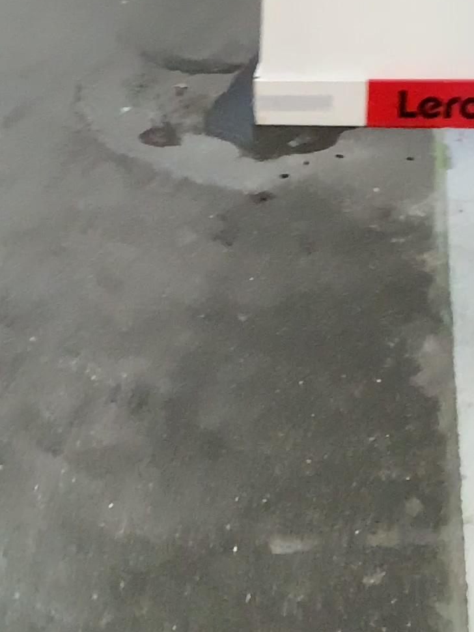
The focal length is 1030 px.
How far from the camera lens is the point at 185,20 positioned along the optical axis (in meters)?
3.88

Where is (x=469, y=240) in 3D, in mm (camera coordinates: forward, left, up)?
(2570, -566, 188)

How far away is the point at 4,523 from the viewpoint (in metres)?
1.83

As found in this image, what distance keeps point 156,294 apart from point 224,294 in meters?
0.16

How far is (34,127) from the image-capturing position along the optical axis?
3133 millimetres

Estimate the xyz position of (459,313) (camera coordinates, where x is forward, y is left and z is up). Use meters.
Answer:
(2.32, -0.49, 0.01)

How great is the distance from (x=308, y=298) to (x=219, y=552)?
759 mm

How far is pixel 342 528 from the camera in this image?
1.82m

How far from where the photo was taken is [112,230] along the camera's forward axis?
264 centimetres

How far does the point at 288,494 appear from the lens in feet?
6.19

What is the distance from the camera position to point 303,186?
280cm

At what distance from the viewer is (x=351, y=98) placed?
10.0 ft

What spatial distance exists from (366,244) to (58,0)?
7.12 feet

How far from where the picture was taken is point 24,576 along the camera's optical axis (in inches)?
68.5

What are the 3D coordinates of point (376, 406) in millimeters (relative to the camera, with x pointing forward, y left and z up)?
(2080, -270, -173)
